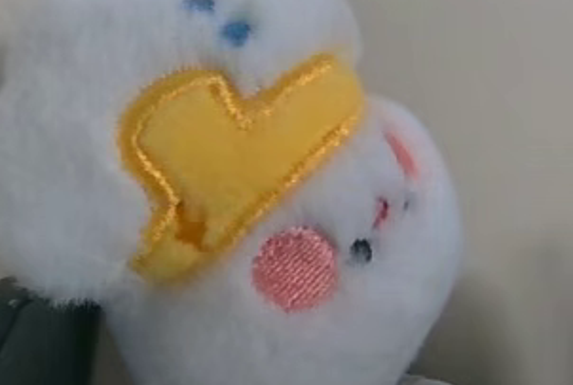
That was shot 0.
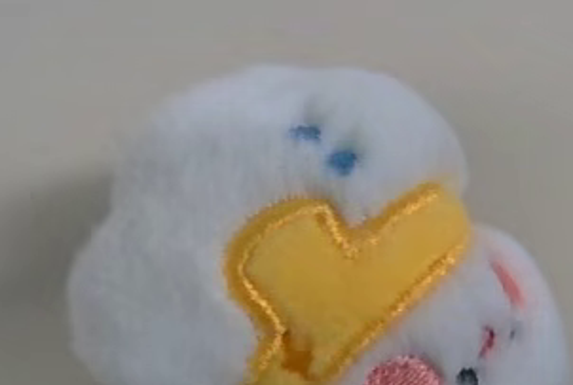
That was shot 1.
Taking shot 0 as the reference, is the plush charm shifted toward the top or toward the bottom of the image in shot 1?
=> Toward the bottom
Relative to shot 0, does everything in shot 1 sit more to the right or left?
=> Right
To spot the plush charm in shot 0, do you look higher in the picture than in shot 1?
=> Yes
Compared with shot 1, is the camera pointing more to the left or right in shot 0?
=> Right
